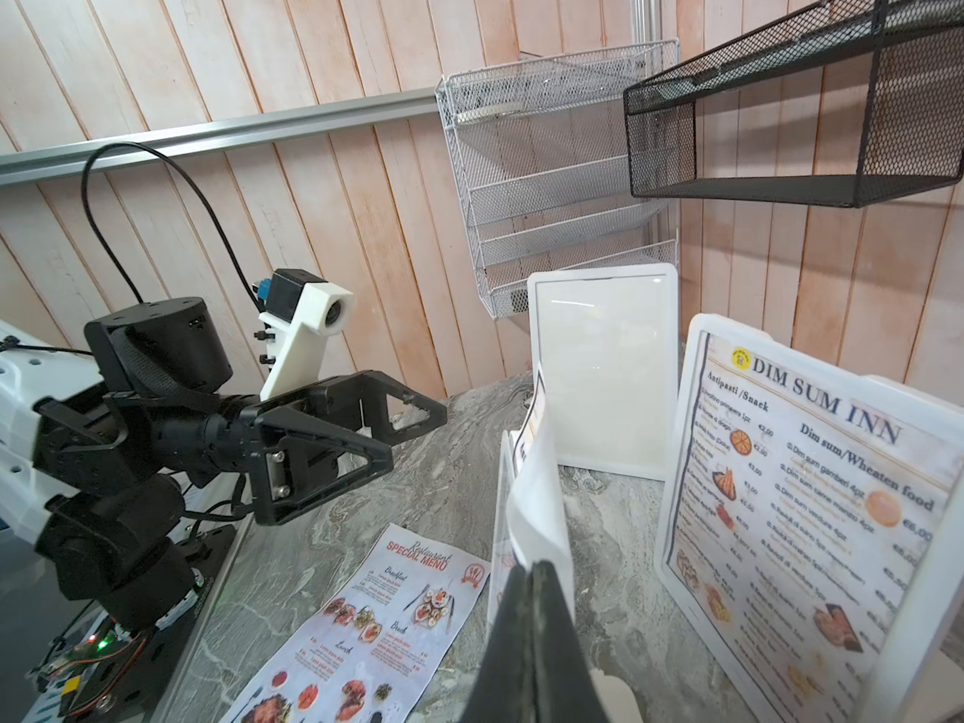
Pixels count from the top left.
What vertical offset, in the gripper frame, lies between the paper @ [351, 669] and the gripper's approach axis, in mm?
273 down
